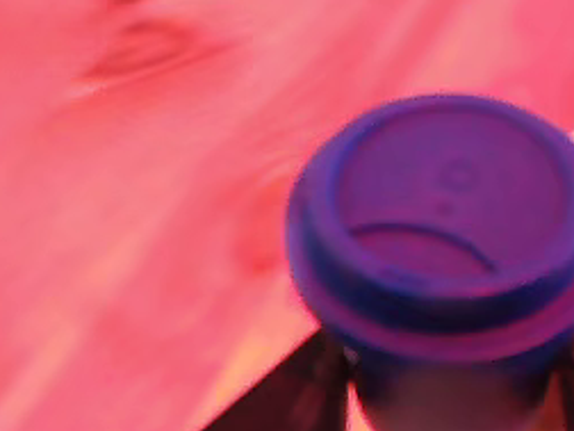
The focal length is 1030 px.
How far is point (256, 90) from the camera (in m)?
0.326
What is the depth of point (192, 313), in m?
0.281
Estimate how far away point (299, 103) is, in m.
0.324
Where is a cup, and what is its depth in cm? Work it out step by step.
Location: (452, 226)
Edge pixels: (295, 188), (569, 343)
Span in pixels = √((569 − 295)² + (343 − 188)²) = 315 px
Physical span ≈ 3.0 cm
Distance from the camera = focal length × physical span ÷ span in pixels = 1030 × 3.0 ÷ 315 = 9.8 cm
